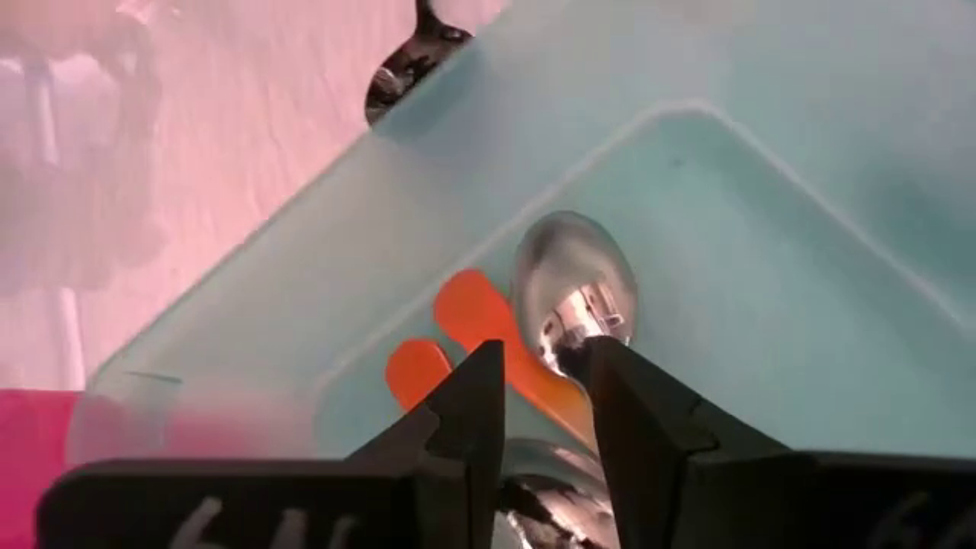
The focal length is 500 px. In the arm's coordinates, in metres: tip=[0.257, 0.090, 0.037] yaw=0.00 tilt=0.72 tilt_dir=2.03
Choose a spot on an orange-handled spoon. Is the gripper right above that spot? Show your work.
Orange-handled spoon: pixel (572, 298)
Spot straight below the gripper: (552, 365)
Offset right in the picture: about 0.006 m
Offset up in the picture: about 0.016 m
Picture right, in the arm's axes = (cos(yaw), sin(yaw)) = (cos(0.00), sin(0.00)) = (1.000, 0.000)
Picture up, in the arm's axes = (-sin(yaw), cos(yaw)) = (0.000, 1.000)
Move = offset right * picture right + offset up * picture up = 0.006 * (1.000, 0.000) + 0.016 * (0.000, 1.000) = (0.006, 0.016) m
New position = tip + move = (0.257, 0.090) + (0.006, 0.016) = (0.263, 0.106) m
Distance to move = sqrt(0.006^2 + 0.016^2) = 0.017 m
Lined up (within 0.02 m)? 0.017 < 0.02, so yes
